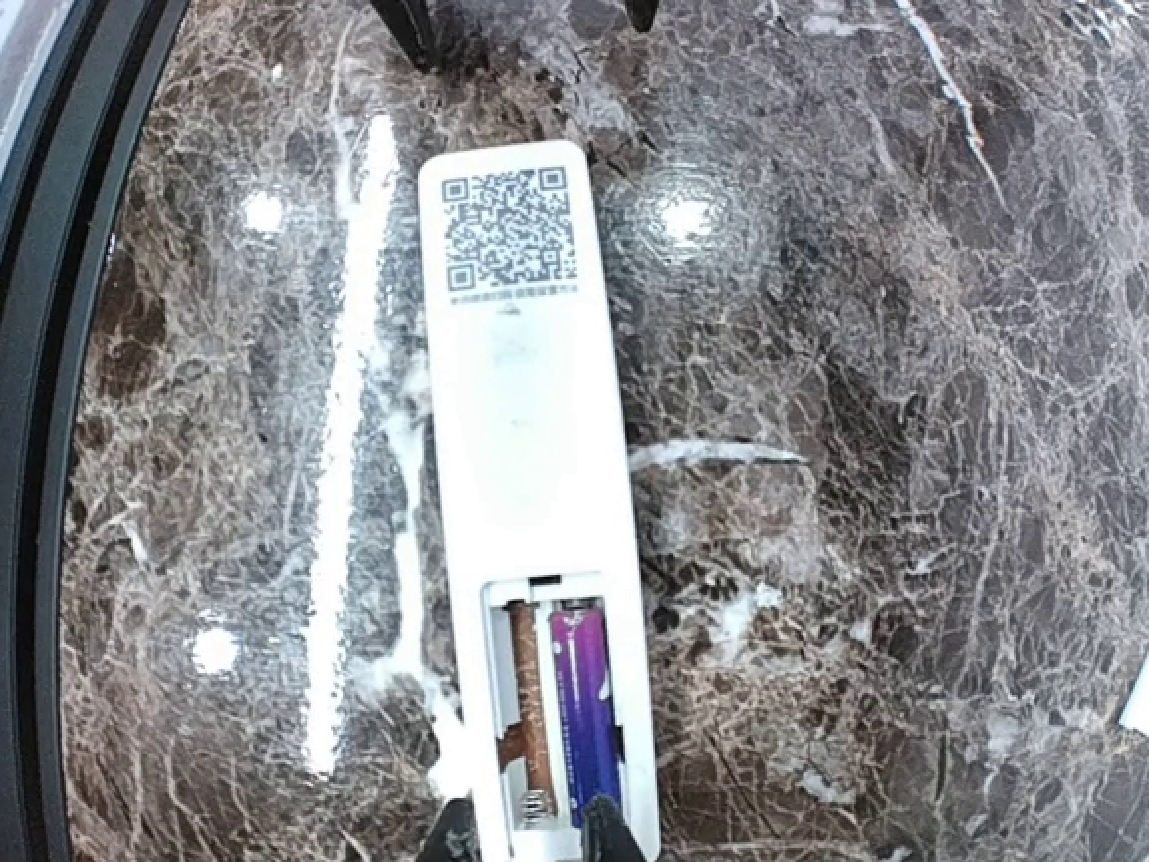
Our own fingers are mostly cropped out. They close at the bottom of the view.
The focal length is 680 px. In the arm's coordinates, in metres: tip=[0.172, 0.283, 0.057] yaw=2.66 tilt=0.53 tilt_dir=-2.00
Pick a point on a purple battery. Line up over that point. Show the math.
Purple battery: at (578, 636)
Spot straight below the gripper: (535, 761)
Offset right in the image ≈ 0.008 m
Offset up in the image ≈ 0.026 m
Image right, in the arm's axes = (cos(yaw), sin(yaw)) = (cos(2.66), sin(2.66)) = (-0.886, 0.463)
Image up, in the arm's axes = (-sin(yaw), cos(yaw)) = (-0.463, -0.886)
Move = offset right * image right + offset up * image up = 0.008 * (-0.886, 0.463) + 0.026 * (-0.463, -0.886) = (-0.019, -0.019) m
Goal = tip + move = (0.172, 0.283) + (-0.019, -0.019) = (0.153, 0.264) m
Distance to move = sqrt((-0.019)^2 + (-0.019)^2) = 0.027 m
Lined up already (within 0.02 m)? 0.027 >= 0.02, so no
